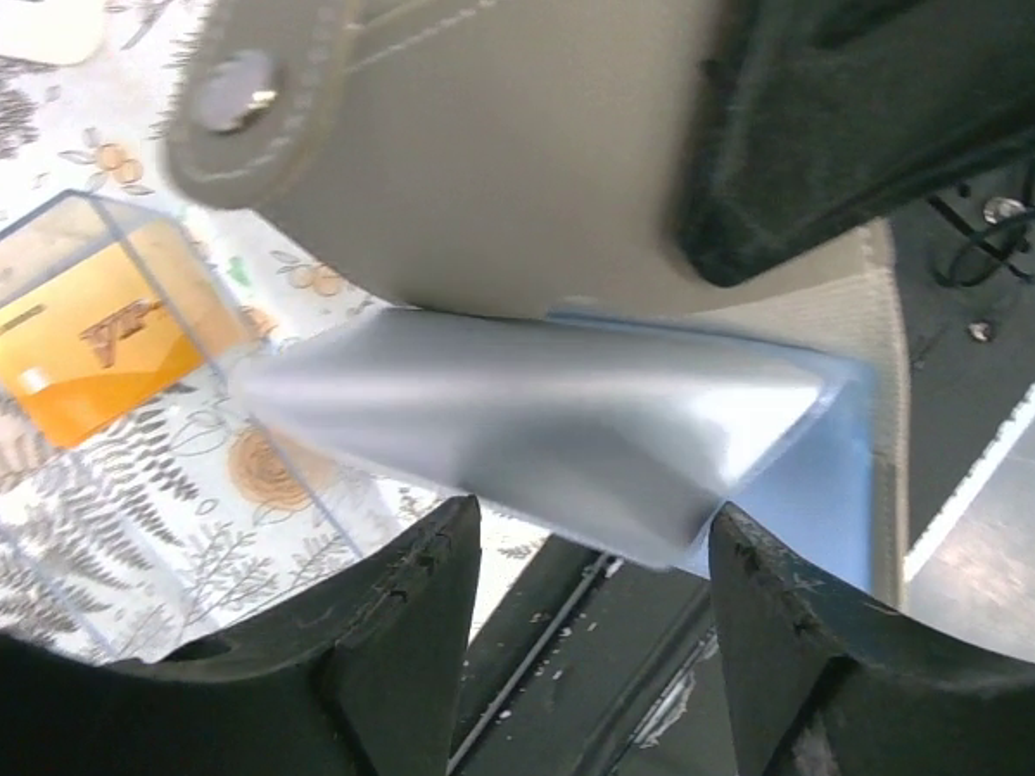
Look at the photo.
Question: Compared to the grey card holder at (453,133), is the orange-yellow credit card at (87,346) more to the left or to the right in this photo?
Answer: left

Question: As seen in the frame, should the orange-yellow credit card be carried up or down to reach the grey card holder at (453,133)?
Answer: up

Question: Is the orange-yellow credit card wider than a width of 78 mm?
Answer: no

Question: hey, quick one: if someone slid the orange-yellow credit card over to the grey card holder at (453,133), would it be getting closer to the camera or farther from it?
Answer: closer

